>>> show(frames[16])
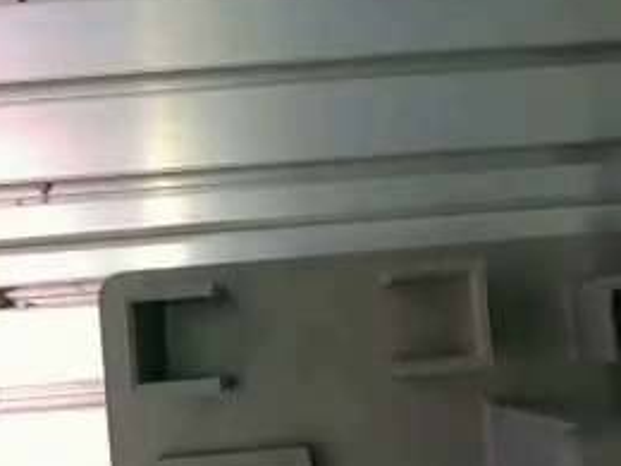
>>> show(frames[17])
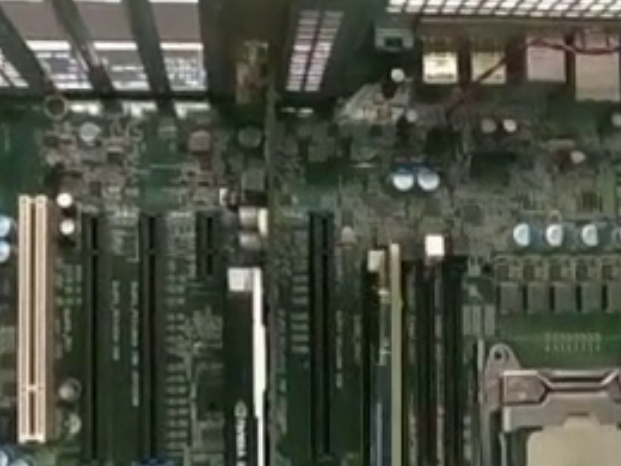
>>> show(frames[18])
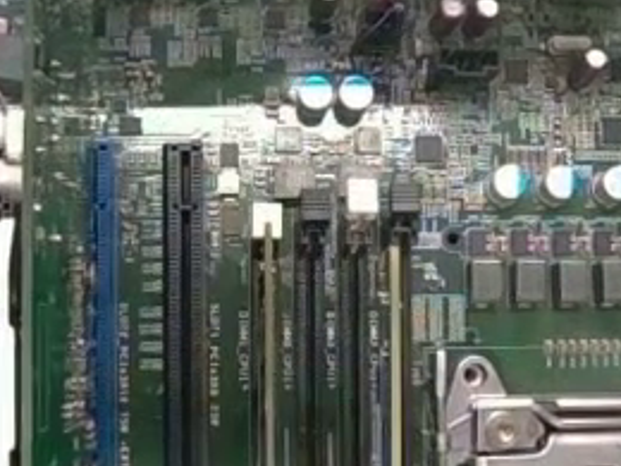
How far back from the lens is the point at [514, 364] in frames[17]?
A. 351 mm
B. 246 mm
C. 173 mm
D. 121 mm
A
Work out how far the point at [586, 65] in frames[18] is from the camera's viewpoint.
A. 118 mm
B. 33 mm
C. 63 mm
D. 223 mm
D
